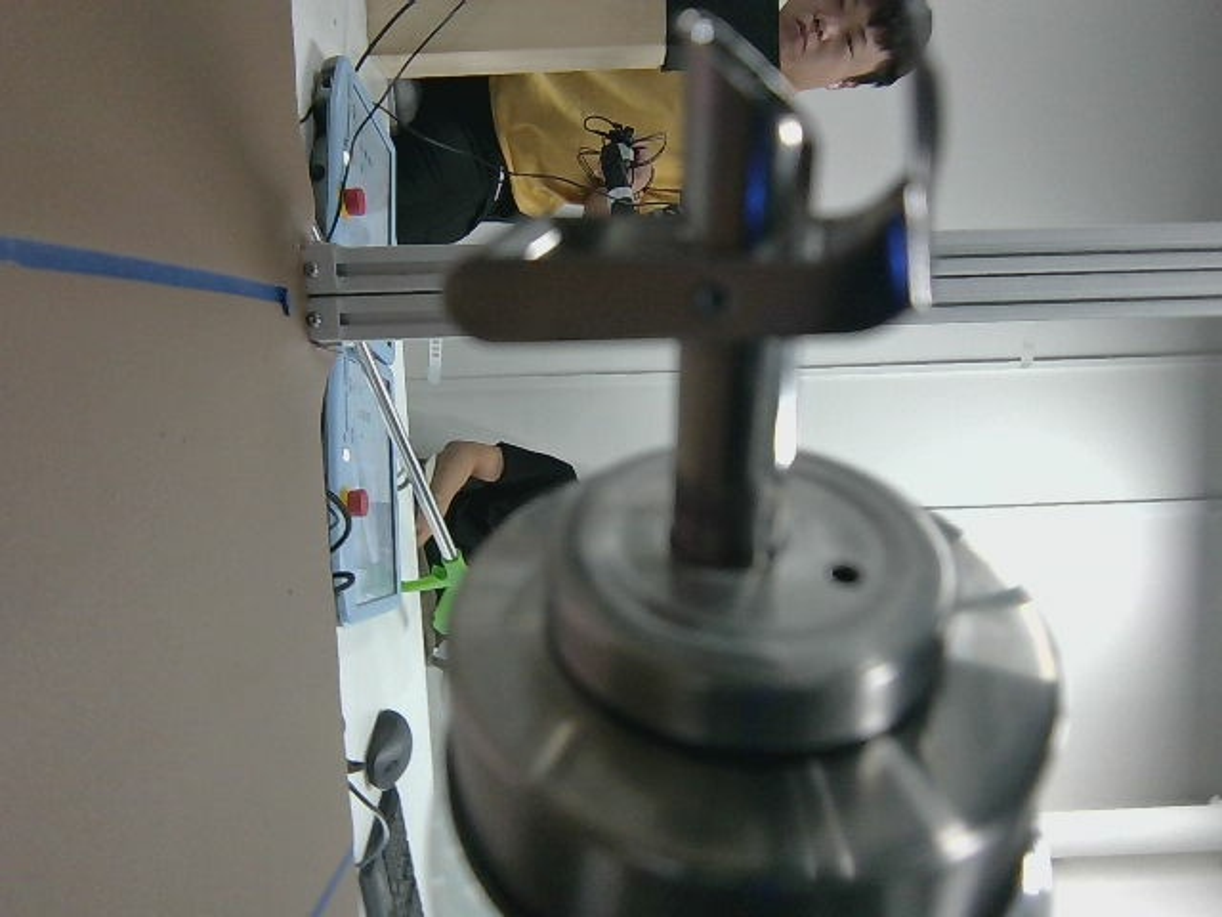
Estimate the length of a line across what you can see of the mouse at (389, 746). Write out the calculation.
Actual span ≈ 9.0 cm
Edges: (380, 787), (398, 713)
Span in the image = √((398 - 380)² + (787 - 713)²) = 76 px
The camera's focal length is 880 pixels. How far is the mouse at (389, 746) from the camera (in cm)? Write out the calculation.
Depth = focal length × actual span / span in the image = 880 × 9.0 / 76 = 104.2 cm
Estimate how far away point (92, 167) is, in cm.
36.0
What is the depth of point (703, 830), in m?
0.104
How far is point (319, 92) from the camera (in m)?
0.941
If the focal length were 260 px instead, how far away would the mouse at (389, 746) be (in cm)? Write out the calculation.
Depth = focal length × actual span / span in the image = 260 × 9.0 / 76 = 30.8 cm
